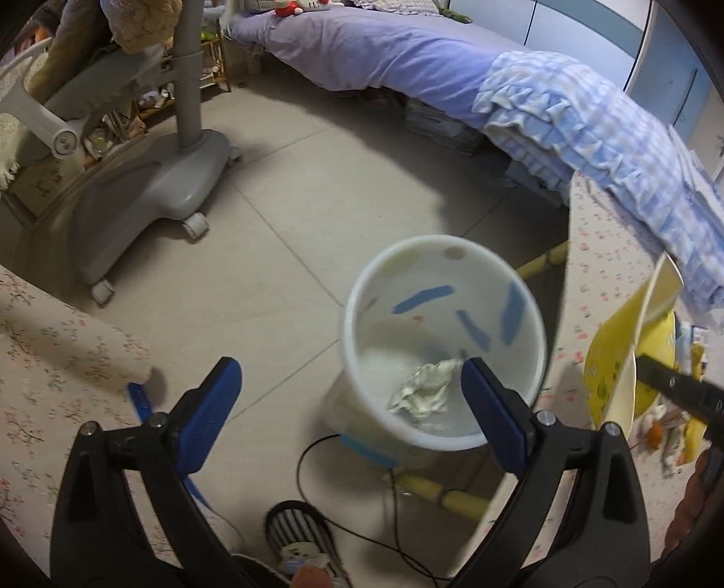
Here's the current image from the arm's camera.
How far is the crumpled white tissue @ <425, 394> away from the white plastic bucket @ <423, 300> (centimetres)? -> Best guess: 11.8 centimetres.
